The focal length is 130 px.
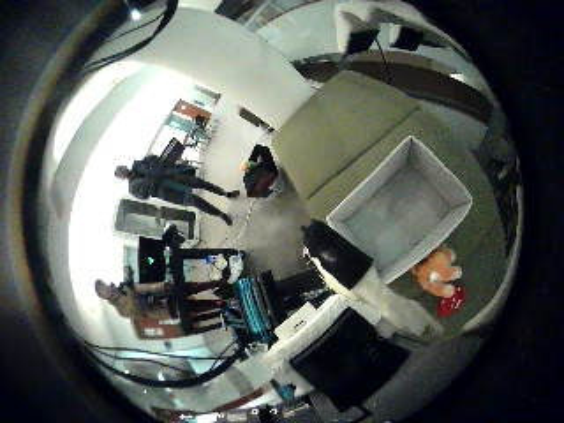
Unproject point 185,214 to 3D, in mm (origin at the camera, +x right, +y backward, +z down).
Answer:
(-2612, -3212, 177)

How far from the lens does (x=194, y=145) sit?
16.025ft

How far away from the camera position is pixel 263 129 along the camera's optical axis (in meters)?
2.04

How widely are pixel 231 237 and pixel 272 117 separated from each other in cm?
174.4

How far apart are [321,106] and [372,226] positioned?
0.72 meters

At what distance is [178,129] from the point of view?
5.02m

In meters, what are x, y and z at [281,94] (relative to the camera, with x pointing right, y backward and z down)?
(0.014, -0.875, -0.938)

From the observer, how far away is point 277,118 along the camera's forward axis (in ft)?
3.52

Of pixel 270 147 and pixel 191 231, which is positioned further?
pixel 191 231

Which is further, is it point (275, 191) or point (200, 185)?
point (200, 185)

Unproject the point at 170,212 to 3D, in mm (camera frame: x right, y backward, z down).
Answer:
(-2906, -2876, 122)

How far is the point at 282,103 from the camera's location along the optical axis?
950 millimetres

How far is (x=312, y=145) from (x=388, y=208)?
1.604 ft

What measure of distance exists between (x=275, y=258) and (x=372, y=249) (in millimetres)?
1087

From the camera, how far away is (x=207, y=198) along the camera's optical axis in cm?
328.2

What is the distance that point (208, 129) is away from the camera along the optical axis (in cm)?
498.8

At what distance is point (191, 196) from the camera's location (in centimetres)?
147.3

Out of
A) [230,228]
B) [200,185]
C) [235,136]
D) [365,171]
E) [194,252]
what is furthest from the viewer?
[235,136]

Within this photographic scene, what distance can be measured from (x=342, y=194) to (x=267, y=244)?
44.09 inches

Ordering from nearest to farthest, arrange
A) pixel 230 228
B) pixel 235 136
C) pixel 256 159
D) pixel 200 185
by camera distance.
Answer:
pixel 256 159
pixel 200 185
pixel 230 228
pixel 235 136

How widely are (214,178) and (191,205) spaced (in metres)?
1.95

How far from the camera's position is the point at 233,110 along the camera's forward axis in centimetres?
365.1

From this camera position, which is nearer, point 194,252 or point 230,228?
point 194,252
